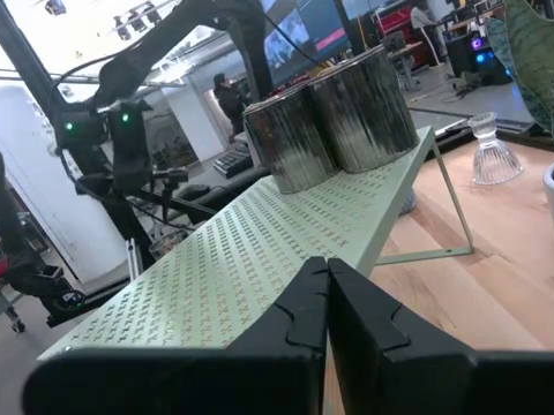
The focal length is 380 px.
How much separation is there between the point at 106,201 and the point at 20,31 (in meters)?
0.350

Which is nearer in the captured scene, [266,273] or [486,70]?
[266,273]

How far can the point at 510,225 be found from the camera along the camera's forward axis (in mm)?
426

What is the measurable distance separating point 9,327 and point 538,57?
14.124ft

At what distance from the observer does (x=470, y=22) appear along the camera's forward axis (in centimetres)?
336.5

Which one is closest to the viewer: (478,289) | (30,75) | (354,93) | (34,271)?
(354,93)

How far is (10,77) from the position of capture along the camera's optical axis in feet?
12.648

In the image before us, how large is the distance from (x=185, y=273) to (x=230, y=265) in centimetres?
5.0

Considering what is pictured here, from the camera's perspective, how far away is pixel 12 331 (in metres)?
3.356

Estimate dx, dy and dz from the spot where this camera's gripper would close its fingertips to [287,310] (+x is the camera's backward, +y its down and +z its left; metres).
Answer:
(0.037, 0.001, 0.012)

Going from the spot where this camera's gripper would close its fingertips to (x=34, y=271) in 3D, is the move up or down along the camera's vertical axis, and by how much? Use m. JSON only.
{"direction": "down", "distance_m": 0.123}

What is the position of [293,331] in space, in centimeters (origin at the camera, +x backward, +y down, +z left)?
(-6.4, 2.1, -0.3)

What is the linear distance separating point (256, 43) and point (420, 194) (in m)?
0.411

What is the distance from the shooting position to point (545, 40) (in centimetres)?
25.5

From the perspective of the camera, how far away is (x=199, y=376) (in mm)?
35

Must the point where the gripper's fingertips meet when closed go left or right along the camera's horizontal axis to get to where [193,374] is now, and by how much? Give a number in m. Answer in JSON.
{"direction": "left", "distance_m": 0.022}

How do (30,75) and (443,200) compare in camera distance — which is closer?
(443,200)

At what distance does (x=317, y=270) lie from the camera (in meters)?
0.095

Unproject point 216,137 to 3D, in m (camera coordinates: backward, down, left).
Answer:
(-4.037, -0.745, 0.643)

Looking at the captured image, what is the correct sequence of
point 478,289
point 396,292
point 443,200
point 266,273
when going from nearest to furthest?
point 266,273, point 478,289, point 396,292, point 443,200

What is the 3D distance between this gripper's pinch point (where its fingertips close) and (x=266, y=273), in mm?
136

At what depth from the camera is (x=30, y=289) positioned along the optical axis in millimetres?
849

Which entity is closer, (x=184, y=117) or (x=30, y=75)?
(x=30, y=75)

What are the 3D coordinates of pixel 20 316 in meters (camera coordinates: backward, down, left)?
(-3.647, 1.050, 2.464)

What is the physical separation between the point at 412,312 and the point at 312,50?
1.144 m

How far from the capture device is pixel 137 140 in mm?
644

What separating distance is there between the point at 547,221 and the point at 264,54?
1.820 feet
